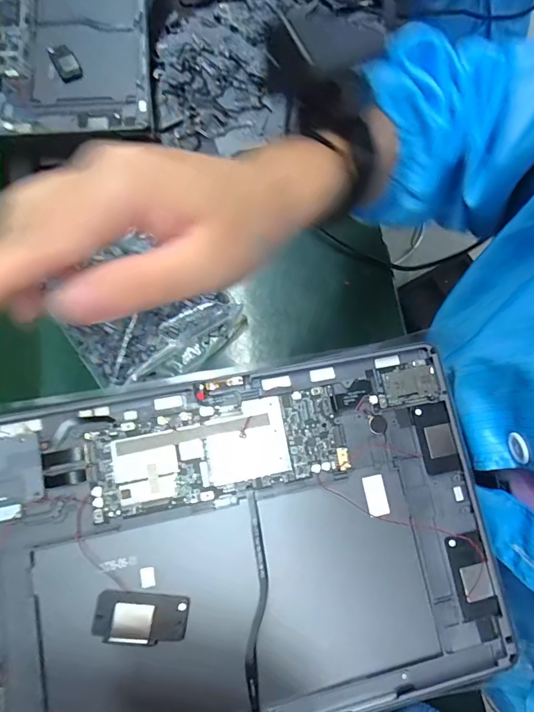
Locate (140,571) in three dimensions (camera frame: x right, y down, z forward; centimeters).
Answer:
(-5.7, 10.3, 19.9)

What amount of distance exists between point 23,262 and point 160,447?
0.098 metres

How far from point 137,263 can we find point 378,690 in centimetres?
21.3

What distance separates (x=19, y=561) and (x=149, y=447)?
0.074m

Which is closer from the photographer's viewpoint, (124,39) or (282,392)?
(282,392)

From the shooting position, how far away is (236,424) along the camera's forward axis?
214mm

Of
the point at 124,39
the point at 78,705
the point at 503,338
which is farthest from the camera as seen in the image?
the point at 124,39

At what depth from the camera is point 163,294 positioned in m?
0.173

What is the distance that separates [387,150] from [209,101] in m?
0.270

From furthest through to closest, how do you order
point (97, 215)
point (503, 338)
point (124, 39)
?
point (124, 39), point (503, 338), point (97, 215)

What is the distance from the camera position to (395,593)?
19.4 cm

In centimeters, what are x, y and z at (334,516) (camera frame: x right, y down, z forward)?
(3.6, 8.4, 20.6)

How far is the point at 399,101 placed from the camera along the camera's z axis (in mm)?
257

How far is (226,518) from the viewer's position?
20.5 cm

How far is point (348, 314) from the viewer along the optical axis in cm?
44.7

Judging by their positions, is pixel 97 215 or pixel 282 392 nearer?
pixel 97 215

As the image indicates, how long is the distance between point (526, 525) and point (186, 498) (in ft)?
0.618

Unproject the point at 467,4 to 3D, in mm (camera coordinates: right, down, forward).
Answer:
(284, -481, 594)

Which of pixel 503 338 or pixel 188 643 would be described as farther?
pixel 503 338

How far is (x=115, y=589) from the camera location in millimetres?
196

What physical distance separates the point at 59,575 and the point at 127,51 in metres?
0.462

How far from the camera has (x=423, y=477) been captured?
0.675 ft

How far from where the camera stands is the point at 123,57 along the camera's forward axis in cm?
44.8
